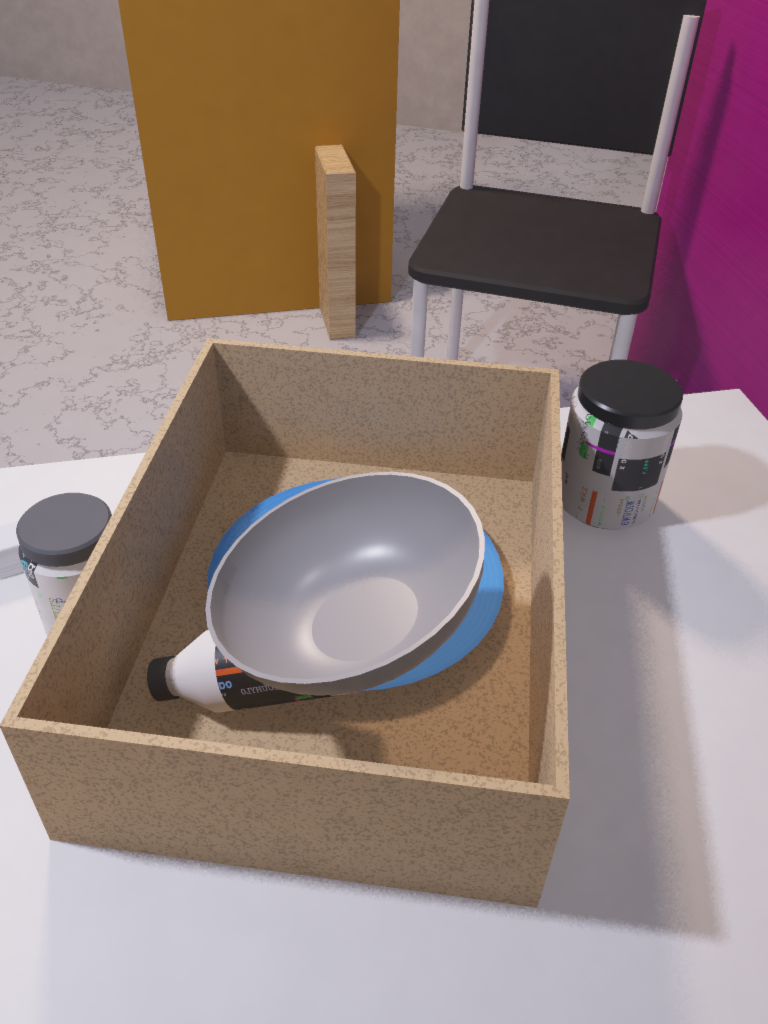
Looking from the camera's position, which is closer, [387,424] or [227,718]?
[227,718]

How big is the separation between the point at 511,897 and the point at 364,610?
7.50 inches

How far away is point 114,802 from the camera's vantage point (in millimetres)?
516

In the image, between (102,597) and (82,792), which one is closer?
(82,792)

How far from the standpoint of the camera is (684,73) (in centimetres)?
165.9

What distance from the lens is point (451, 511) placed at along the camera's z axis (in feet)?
1.871

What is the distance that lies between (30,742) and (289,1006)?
0.658 feet

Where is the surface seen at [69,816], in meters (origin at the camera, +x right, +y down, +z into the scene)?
(-0.186, 0.180, 0.535)

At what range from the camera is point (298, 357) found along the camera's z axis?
768 mm

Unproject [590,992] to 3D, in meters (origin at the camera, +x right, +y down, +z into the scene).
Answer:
(0.114, 0.265, 0.498)

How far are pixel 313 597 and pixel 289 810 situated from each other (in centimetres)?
14.6

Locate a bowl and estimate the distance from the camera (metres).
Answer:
(347, 583), 0.597 metres

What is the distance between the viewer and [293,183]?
2200 millimetres

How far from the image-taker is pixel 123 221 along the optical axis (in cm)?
282.3

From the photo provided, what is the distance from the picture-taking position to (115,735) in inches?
18.72

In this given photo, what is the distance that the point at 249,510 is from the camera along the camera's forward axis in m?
0.765

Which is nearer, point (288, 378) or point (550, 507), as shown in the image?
point (550, 507)

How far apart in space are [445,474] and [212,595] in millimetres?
330
